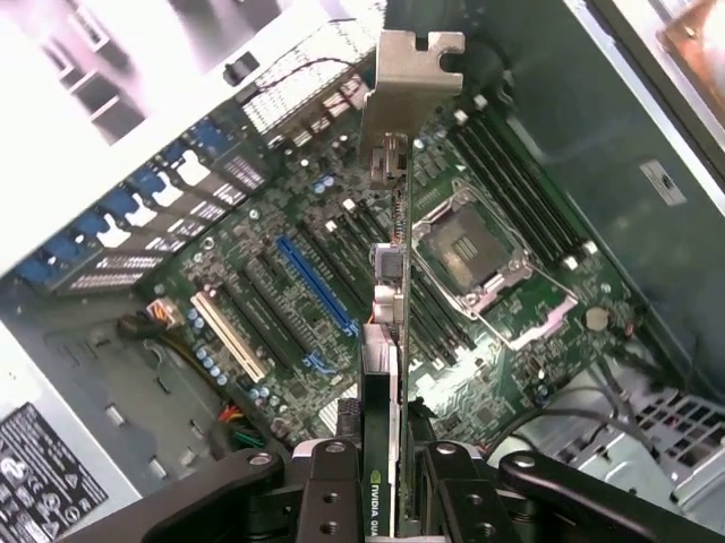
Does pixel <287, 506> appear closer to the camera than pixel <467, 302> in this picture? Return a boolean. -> true
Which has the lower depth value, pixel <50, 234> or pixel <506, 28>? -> pixel <50, 234>
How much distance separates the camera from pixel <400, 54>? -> 4.3 inches
